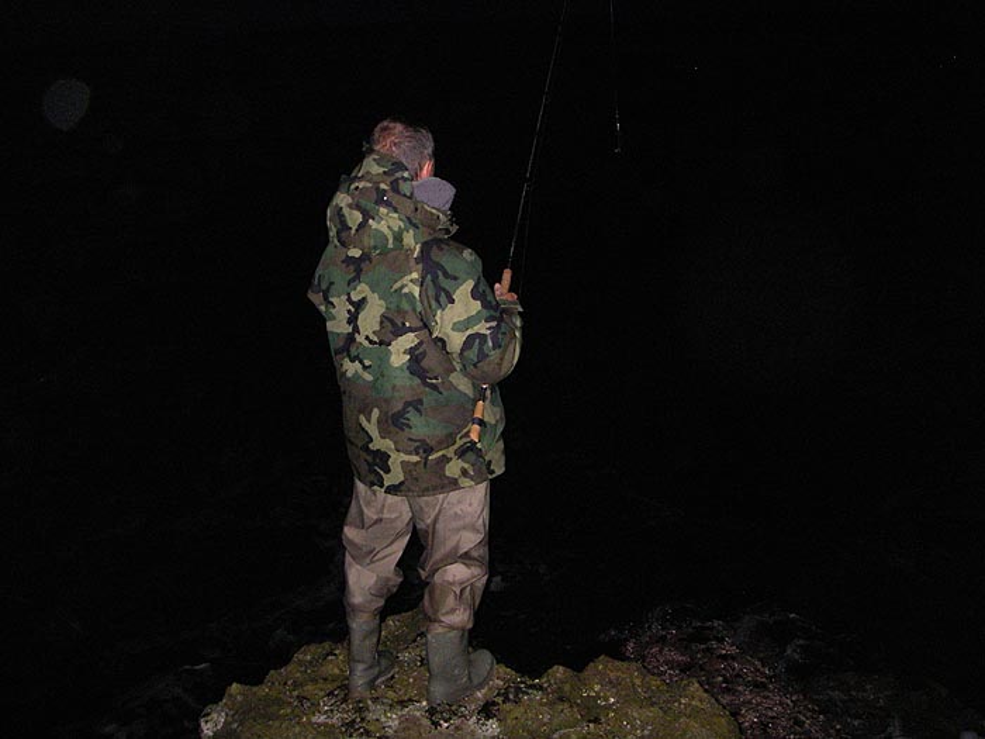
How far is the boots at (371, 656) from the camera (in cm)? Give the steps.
Opposite edges: (361, 614), (361, 698)
True span ≈ 27.2 cm
Span in pixels = 698 - 614 = 84 px
Focal length ≈ 1080 px
Distance from the camera = focal length · true span / span in pixels = 1080 · 27.2 / 84 = 349.7 cm
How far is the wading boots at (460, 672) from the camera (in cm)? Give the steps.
Opposite edges: (457, 629), (457, 704)
True span ≈ 23.9 cm
Span in pixels = 704 - 629 = 75 px
Distance from the camera = focal length · true span / span in pixels = 1080 · 23.9 / 75 = 344.2 cm
